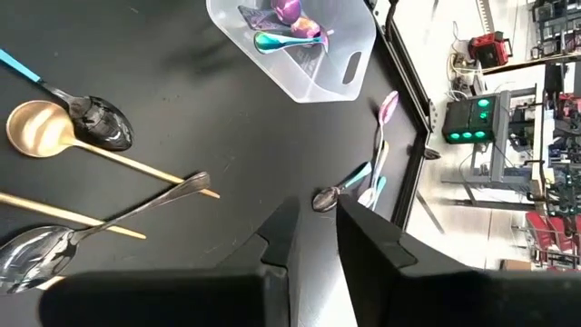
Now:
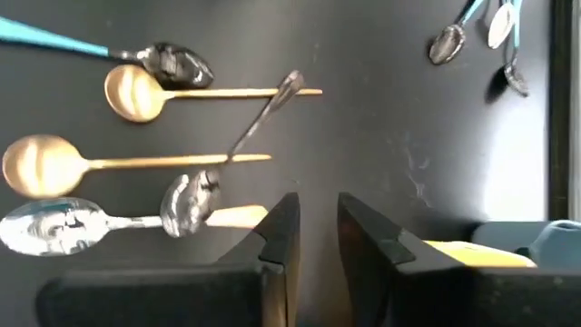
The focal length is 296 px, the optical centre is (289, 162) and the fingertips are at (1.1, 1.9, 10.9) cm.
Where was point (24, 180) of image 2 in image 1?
out of view
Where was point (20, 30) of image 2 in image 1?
out of view
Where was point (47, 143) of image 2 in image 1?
out of view
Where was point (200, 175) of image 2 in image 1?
[63, 232]
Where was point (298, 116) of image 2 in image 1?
[190, 210]
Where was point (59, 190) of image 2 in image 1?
out of view
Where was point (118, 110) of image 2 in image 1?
[12, 136]
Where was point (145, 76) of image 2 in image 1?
[64, 119]
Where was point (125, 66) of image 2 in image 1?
[49, 103]
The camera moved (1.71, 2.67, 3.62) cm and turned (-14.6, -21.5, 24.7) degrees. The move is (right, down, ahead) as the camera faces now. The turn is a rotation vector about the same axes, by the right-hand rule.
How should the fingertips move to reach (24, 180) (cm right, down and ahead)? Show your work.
Match in image 1: out of view, so can't triangulate
Depth by eye ≈ 17.9 cm
Right of the camera ≈ -16.2 cm
Down from the camera ≈ 1.1 cm
From the fingertips = (right, down, depth) - fingertips = (-16.2, 1.1, 17.9) - (1.1, 1.9, 10.9) = (-17.3, -0.8, 7.0) cm
Is that point where the fingertips would close? no
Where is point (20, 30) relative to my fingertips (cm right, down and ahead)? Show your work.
Match in image 1: out of view, so can't triangulate
Depth by eye ≈ 19.2 cm
Right of the camera ≈ -17.6 cm
Down from the camera ≈ -8.7 cm
From the fingertips = (right, down, depth) - fingertips = (-17.6, -8.7, 19.2) - (1.1, 1.9, 10.9) = (-18.7, -10.6, 8.3) cm
Is that point where the fingertips would close? no
